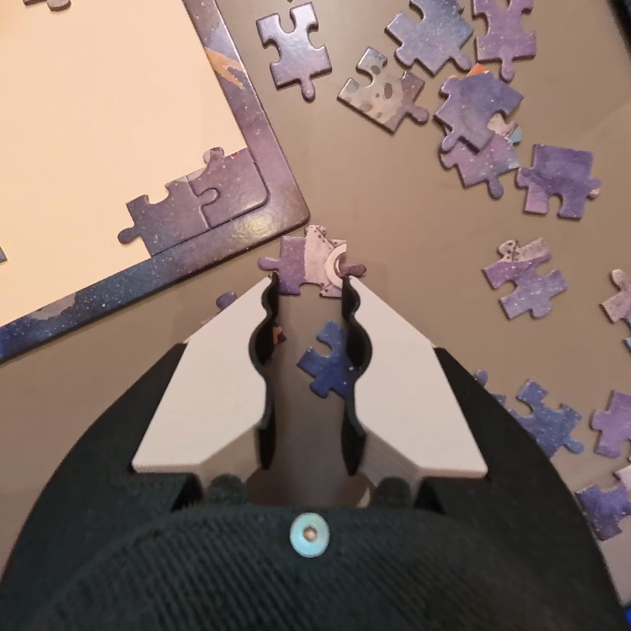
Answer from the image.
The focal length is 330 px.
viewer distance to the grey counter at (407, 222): 16 centimetres
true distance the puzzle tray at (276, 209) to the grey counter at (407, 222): 6 centimetres
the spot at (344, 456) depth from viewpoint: 8 centimetres
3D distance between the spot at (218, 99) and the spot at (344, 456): 16 centimetres
